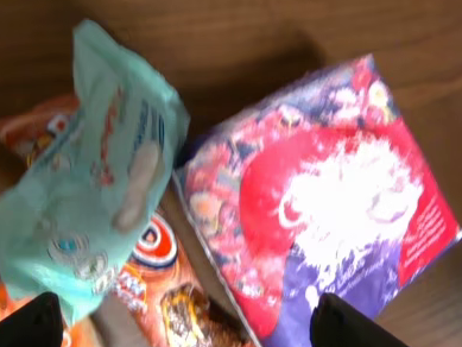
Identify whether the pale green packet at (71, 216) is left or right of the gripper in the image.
left
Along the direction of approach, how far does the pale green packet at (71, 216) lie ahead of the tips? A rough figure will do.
2in
